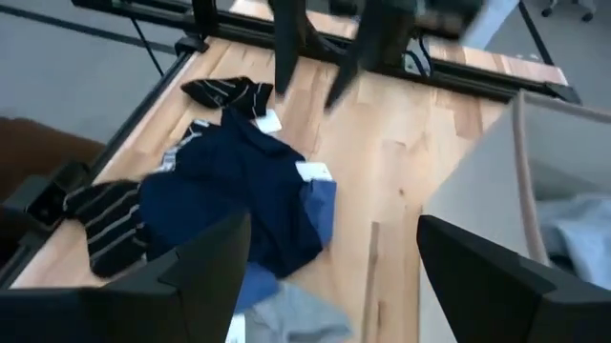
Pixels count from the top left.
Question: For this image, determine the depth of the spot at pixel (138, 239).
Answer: 325 millimeters

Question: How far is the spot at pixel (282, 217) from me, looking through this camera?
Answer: 369 millimeters

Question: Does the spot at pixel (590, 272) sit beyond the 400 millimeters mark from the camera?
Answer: No

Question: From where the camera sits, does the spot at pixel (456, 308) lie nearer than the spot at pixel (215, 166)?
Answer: Yes

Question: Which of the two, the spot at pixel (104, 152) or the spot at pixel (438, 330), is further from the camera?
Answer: The spot at pixel (104, 152)

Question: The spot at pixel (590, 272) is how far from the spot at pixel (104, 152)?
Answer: 531 millimeters

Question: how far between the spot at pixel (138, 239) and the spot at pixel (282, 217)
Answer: 156 millimeters

